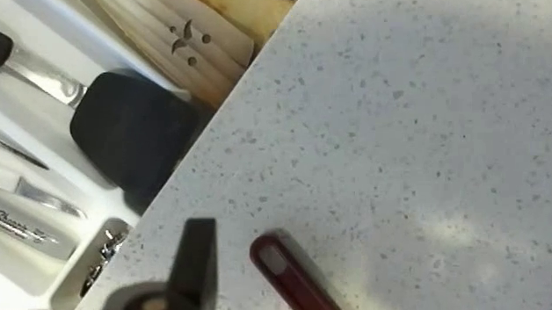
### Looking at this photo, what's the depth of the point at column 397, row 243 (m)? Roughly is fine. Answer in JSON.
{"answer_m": 0.36}

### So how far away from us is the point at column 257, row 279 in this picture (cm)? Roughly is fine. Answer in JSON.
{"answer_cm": 36}

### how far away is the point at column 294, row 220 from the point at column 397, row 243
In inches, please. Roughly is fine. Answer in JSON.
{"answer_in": 2}

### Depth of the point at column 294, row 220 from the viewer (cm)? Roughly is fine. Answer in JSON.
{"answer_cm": 36}

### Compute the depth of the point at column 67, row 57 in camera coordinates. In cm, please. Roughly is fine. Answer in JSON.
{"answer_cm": 54}

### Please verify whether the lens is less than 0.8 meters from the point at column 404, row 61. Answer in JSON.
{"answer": true}

